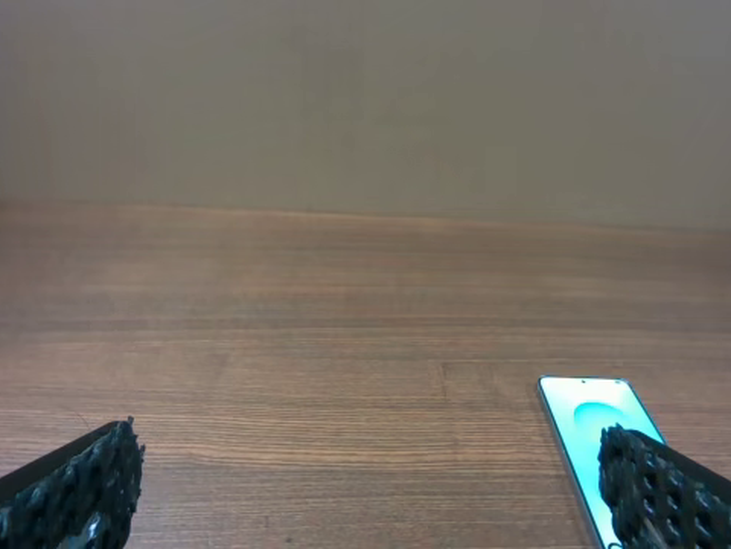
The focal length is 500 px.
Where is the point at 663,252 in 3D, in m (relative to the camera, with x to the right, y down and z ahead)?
(0.347, -0.026, 0.563)

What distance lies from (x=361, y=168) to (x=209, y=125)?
0.591 feet

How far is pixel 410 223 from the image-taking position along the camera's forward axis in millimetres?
599

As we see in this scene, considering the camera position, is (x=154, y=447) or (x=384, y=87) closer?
(x=154, y=447)

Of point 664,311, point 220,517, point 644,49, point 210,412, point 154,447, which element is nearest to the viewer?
point 220,517

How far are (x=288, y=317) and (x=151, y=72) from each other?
0.33 m

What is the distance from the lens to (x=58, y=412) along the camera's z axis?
31.6cm

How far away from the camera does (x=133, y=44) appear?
0.53 m

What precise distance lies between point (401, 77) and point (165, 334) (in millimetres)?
365

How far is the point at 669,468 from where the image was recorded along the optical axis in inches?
3.02

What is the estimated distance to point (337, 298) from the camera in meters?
0.45

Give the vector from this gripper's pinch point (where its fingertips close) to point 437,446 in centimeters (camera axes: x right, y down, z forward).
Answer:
(4.3, 7.2, 21.0)

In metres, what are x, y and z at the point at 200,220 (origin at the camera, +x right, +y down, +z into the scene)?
(-0.191, -0.063, 0.579)

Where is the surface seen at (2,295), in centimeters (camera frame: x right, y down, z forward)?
(-31.0, 1.8, 42.8)

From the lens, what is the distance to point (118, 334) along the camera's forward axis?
1.271 ft

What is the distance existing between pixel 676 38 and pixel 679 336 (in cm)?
34.1

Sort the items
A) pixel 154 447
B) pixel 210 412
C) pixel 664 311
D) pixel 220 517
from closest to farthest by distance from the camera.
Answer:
1. pixel 220 517
2. pixel 154 447
3. pixel 210 412
4. pixel 664 311

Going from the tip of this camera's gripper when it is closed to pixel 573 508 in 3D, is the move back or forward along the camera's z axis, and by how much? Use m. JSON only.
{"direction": "forward", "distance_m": 0.175}

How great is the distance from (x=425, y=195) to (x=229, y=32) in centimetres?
28.4

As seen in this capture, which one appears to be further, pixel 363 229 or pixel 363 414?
pixel 363 229

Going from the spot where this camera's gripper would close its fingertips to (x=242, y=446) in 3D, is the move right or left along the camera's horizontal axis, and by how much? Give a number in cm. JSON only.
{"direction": "left", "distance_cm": 7.6}

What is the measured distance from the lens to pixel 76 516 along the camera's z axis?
79 millimetres

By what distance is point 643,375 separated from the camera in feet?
1.22

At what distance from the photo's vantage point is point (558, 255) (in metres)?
0.54

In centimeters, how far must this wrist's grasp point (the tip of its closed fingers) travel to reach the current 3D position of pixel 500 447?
23.8

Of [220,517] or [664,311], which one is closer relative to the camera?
[220,517]

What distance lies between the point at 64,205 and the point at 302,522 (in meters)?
0.52
